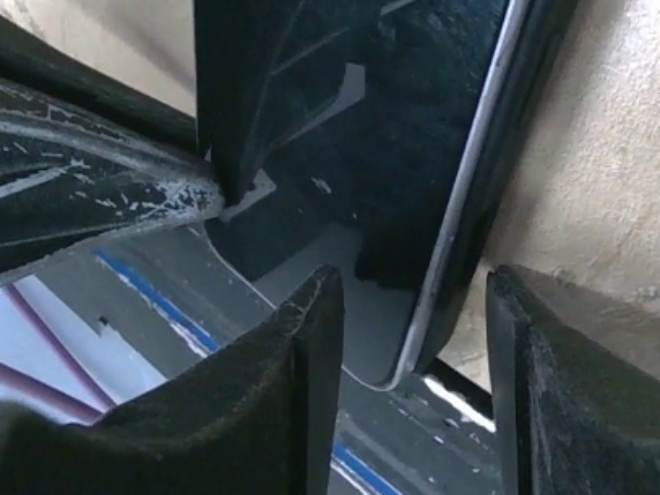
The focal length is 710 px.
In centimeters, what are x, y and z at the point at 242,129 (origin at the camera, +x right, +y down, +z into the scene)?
(-1.9, -2.6, 15.8)

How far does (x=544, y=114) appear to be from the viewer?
0.120m

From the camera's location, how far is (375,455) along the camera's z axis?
0.730ft

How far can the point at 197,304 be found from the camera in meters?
0.263

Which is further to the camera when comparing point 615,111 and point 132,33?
point 132,33

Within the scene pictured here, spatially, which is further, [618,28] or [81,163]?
[81,163]

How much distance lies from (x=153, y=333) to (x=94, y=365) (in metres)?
0.107

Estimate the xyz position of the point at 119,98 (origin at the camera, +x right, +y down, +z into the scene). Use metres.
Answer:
(-0.047, -0.034, 0.164)

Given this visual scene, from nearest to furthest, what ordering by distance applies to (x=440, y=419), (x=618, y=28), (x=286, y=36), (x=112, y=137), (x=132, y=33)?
1. (x=618, y=28)
2. (x=286, y=36)
3. (x=112, y=137)
4. (x=440, y=419)
5. (x=132, y=33)

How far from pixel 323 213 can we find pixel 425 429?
0.077 meters

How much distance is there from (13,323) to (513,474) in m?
0.417

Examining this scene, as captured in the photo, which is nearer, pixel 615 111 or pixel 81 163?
pixel 615 111

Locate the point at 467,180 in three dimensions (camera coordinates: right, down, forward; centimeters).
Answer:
(2.4, -1.2, 12.2)

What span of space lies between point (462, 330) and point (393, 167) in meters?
0.054

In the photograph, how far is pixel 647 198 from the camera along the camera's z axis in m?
0.113

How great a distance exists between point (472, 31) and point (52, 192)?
103mm

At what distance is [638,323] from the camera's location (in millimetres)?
128

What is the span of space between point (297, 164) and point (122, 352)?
0.750ft

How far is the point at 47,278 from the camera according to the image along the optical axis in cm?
37.6

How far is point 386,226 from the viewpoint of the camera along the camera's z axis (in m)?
0.140

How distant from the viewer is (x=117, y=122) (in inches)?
6.48

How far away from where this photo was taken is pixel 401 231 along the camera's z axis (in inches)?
5.43

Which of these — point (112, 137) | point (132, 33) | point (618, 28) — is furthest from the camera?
point (132, 33)
